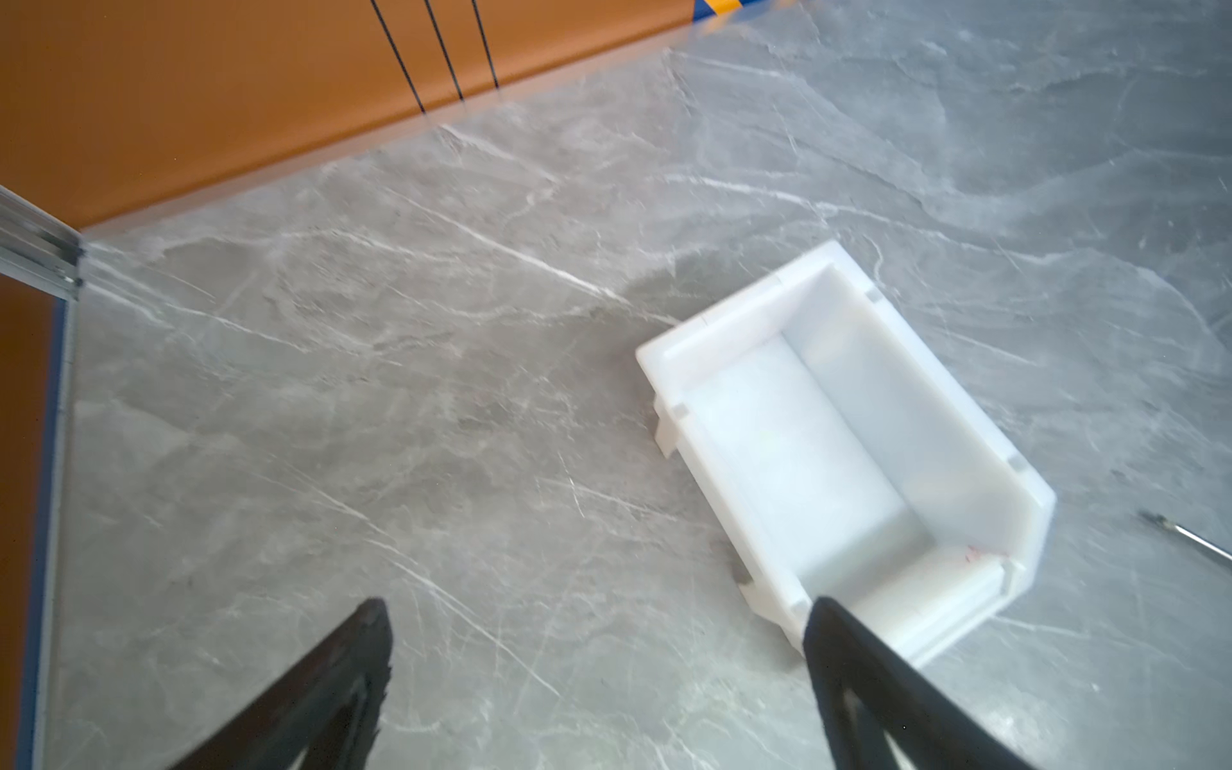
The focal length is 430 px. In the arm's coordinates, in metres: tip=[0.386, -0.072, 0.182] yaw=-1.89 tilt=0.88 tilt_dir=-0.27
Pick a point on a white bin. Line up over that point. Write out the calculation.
White bin: at (879, 504)
Going straight down, the gripper lands at: (624, 593)
Error right in the picture: about 0.153 m
Error up in the picture: about 0.044 m
Picture right, in the arm's axes = (cos(yaw), sin(yaw)) = (cos(-1.89), sin(-1.89)) = (-0.314, -0.949)
Picture up, in the arm's axes = (-sin(yaw), cos(yaw)) = (0.949, -0.314)
Move = error right * picture right + error up * picture up = 0.153 * (-0.314, -0.949) + 0.044 * (0.949, -0.314) = (-0.006, -0.159) m
Goal = tip + move = (0.386, -0.072) + (-0.006, -0.159) = (0.380, -0.231) m
Length of the move = sqrt((-0.006)^2 + (-0.159)^2) = 0.159 m
Lined up already (within 0.02 m)? 0.159 >= 0.02, so no
